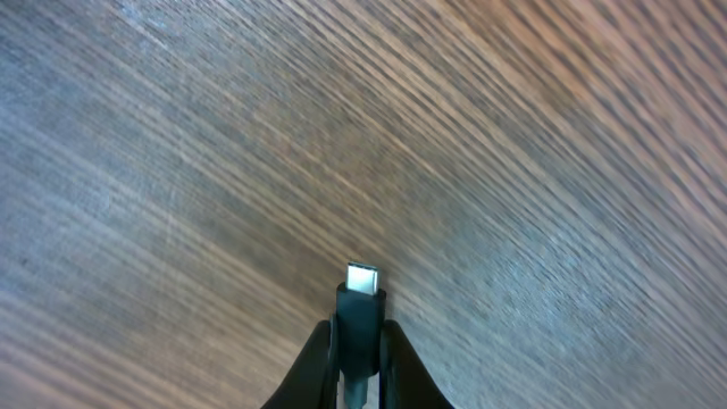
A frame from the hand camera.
Judging by eye, the point at (256, 17) is 7.6cm from the camera.
Judging by eye, the point at (245, 234) is 9.1cm from the camera.
Judging by eye, the point at (700, 141) is 8.4cm from the camera.
